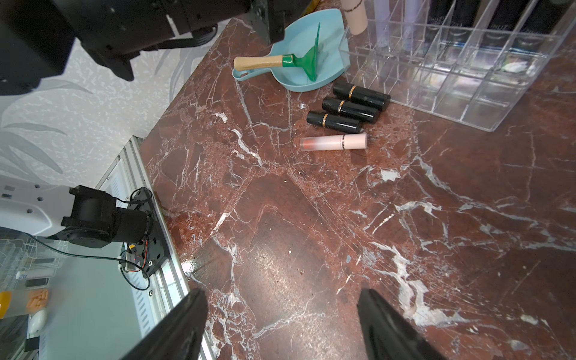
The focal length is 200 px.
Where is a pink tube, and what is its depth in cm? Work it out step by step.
Position in the image: (349, 141)
Edge pixels: (300, 145), (366, 140)
Size in pixels = sqrt((366 - 300)^2 + (145 - 140)^2) = 66 px
Physical size ≈ 9.1 cm
Depth = focal length * physical size / size in pixels = 200 * 9.1 / 66 = 27.6 cm
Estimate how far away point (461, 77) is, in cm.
23.7
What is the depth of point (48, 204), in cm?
29.2
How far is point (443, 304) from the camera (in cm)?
19.4
